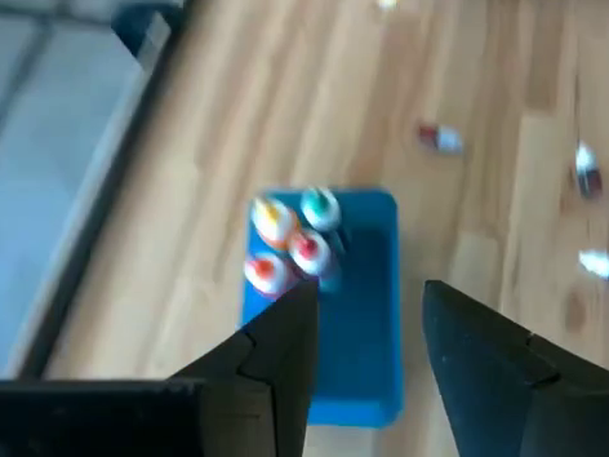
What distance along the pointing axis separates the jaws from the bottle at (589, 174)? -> The fingertips would draw even with the bottle at (589, 174) after a forward move of 291 mm.
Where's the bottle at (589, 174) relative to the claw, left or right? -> Relative to the gripper, the bottle at (589, 174) is on the right.
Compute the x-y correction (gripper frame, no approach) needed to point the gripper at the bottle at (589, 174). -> The alignment correction needed for the bottle at (589, 174) in the gripper frame is 224 mm right and 31 mm down.
